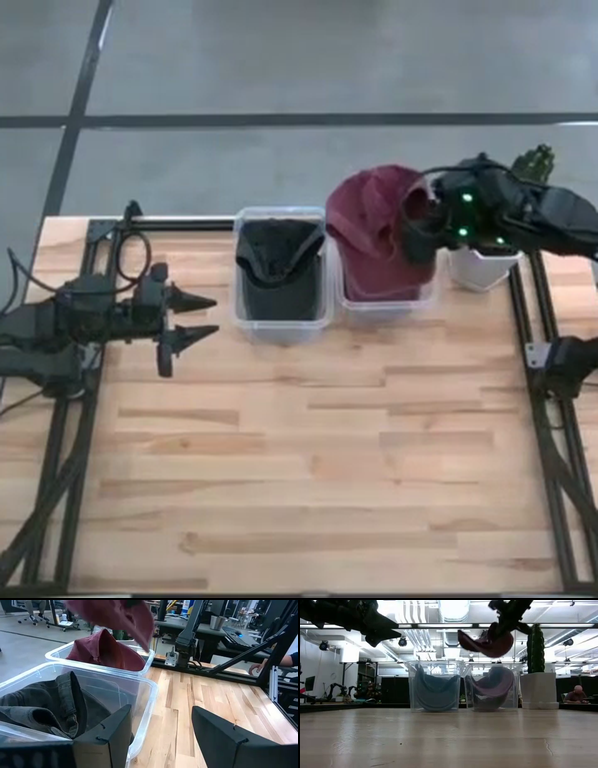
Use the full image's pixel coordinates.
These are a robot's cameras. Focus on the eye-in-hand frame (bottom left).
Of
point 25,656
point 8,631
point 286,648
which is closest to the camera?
point 286,648

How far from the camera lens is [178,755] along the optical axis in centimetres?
34.1

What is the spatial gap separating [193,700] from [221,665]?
0.267m

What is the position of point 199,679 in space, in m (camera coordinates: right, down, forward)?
(0.220, -0.026, 0.673)

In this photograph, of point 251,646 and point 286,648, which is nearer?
point 286,648

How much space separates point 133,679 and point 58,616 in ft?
15.616

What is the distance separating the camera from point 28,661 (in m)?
2.378

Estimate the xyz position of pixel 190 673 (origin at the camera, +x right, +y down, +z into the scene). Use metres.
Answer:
(0.191, -0.056, 0.713)

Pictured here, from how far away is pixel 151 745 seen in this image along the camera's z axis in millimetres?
354

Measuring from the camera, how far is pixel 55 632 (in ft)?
12.217

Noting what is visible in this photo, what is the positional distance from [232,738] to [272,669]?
29.04 inches

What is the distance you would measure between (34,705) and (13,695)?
0.126ft

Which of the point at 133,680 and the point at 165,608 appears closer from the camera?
the point at 133,680

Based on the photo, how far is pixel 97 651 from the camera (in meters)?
0.349

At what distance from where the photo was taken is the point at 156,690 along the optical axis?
0.290 meters

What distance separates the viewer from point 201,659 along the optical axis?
1030 millimetres

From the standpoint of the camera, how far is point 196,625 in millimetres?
658
